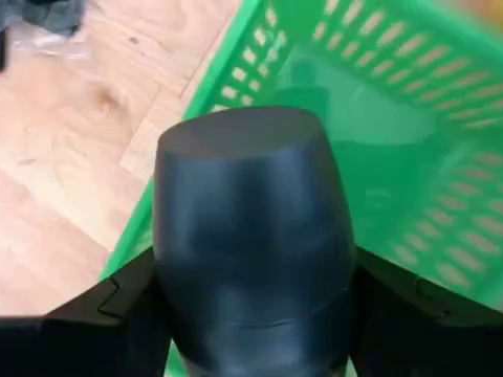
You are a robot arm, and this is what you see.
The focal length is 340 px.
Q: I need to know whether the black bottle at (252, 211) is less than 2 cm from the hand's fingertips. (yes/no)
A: no
